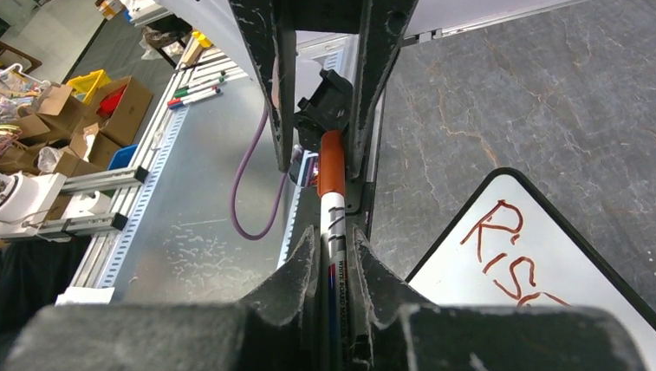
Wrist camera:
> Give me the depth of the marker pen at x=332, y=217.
0.151 metres.
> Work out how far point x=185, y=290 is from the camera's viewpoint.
0.578 metres.
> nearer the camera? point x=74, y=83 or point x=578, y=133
Point x=578, y=133.
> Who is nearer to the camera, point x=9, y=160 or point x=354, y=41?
Point x=354, y=41.
